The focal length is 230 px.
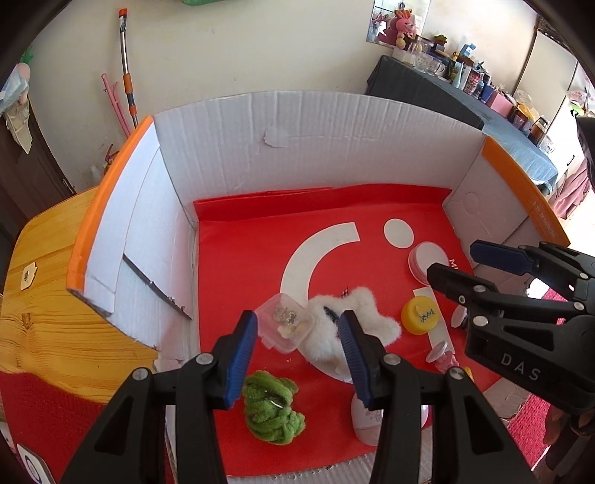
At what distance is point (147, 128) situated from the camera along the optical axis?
0.090 meters

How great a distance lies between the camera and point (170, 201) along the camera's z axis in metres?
0.137

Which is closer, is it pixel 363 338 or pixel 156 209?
pixel 363 338

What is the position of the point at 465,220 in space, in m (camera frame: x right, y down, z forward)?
(0.179, -0.041, 0.194)

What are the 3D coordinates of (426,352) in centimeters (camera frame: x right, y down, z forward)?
(10.0, 7.3, 14.6)

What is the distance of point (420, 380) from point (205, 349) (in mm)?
131

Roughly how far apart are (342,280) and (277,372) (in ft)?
0.273

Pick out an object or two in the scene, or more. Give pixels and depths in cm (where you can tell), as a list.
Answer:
- cluttered dark-clothed table (446, 101): 51.1 cm
- open cardboard box (298, 149): 15.0 cm
- yellow cap (418, 315): 14.9 cm
- wooden table (45, 298)
- small clear plastic case (286, 324)
- white fluffy star (368, 315): 14.4 cm

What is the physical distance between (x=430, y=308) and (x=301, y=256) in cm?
11.0

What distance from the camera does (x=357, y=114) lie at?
0.132 m

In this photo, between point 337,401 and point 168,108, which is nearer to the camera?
point 337,401

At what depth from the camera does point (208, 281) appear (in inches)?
6.40

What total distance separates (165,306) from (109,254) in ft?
0.203

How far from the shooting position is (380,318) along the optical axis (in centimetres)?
14.1

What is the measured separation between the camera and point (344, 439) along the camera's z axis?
4.40 inches

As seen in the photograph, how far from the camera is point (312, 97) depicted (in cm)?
11.8

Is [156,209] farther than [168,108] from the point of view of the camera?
No

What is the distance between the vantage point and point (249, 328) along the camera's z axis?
9.4 cm
